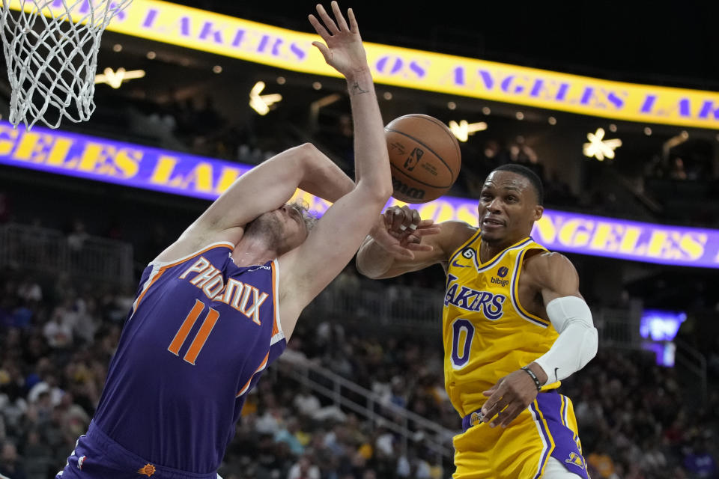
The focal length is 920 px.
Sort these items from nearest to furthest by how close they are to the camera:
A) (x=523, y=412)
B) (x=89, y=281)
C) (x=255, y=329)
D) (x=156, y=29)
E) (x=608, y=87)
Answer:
(x=255, y=329) → (x=523, y=412) → (x=89, y=281) → (x=156, y=29) → (x=608, y=87)

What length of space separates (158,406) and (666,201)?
75.7ft

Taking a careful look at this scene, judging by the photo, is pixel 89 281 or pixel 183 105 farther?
pixel 183 105

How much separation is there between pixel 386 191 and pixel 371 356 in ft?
39.4

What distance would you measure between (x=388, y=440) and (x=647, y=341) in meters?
10.7

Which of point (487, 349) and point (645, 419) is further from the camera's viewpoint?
point (645, 419)

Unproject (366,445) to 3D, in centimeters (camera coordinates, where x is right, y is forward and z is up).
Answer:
(9, 1195, -269)

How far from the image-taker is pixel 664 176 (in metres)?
25.3

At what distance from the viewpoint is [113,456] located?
2.97m

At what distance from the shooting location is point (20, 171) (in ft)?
58.0

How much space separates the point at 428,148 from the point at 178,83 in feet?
60.2

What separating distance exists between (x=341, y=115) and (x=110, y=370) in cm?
2157

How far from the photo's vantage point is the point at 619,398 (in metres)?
17.3

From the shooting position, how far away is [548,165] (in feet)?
82.7

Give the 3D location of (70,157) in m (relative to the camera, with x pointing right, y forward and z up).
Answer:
(-5.04, 15.98, 1.43)

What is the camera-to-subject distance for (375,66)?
66.3 feet

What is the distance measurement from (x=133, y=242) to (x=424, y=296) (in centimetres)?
622

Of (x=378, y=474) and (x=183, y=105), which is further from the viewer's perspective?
(x=183, y=105)

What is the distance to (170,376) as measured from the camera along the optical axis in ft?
9.79

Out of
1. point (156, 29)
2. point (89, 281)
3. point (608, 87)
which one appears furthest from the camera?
point (608, 87)

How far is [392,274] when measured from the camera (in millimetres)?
5008

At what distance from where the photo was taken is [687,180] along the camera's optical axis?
24625 millimetres

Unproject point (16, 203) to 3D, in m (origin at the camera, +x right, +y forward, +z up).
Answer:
(-6.88, 18.38, 0.71)
